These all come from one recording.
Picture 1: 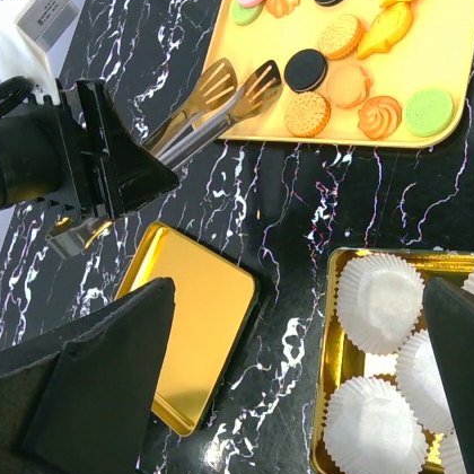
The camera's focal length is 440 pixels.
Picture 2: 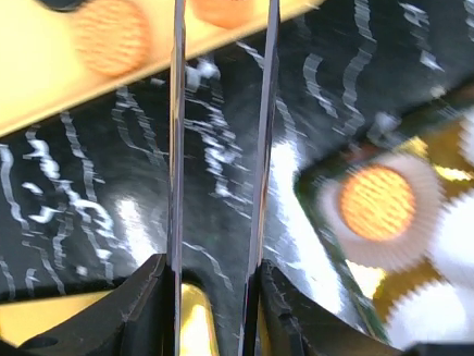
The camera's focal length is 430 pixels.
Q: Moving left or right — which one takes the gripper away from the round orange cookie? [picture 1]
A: Left
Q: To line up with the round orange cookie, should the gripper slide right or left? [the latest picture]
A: Right
